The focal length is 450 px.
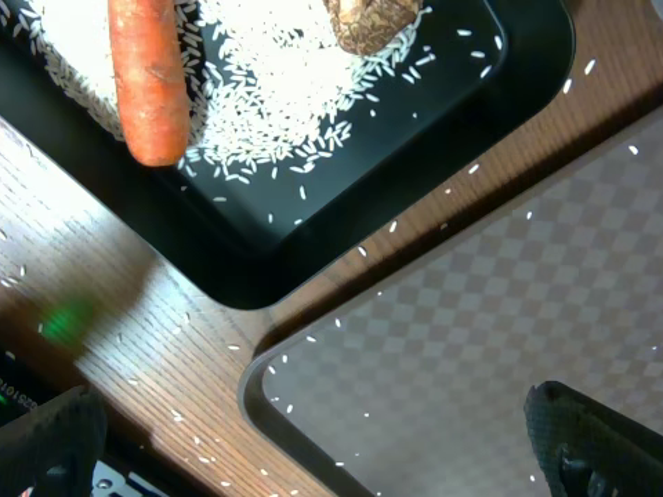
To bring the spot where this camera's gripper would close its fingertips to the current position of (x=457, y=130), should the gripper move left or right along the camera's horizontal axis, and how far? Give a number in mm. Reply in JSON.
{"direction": "right", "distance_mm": 62}

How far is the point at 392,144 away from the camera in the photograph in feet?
0.719

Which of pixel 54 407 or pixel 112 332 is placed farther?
pixel 112 332

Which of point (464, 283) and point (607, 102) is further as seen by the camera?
point (464, 283)

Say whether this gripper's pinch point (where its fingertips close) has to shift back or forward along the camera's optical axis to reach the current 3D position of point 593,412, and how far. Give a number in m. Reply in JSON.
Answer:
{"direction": "back", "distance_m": 0.018}

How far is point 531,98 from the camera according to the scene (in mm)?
183

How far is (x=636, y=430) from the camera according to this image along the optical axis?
0.071m

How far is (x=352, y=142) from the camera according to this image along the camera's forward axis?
218 mm

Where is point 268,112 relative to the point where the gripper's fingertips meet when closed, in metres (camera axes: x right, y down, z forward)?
(-0.025, -0.097, 0.114)

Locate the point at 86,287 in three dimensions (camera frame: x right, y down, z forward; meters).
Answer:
(-0.141, 0.023, 0.252)

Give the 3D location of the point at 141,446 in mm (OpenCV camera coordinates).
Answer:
(-136, 142, 315)

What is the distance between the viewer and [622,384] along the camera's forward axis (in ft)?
0.998

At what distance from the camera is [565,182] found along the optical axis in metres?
0.235

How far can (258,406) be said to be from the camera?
11.46 inches

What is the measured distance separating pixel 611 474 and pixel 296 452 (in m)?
0.265

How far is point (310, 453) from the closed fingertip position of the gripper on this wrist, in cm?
24.5

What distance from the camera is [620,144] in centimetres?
22.7

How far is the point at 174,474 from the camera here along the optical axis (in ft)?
1.072

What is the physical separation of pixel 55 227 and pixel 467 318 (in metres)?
0.238

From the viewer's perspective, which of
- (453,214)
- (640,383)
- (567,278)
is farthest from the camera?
(640,383)

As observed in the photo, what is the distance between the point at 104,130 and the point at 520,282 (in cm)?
23.4

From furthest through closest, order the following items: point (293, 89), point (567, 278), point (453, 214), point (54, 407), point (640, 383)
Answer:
point (640, 383), point (567, 278), point (453, 214), point (293, 89), point (54, 407)

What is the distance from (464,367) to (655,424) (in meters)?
0.158

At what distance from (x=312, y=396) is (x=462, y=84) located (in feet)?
0.680

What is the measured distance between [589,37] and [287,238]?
169 millimetres

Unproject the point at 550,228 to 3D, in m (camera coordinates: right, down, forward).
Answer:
(0.119, -0.011, 0.246)

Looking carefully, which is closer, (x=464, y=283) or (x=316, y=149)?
(x=316, y=149)
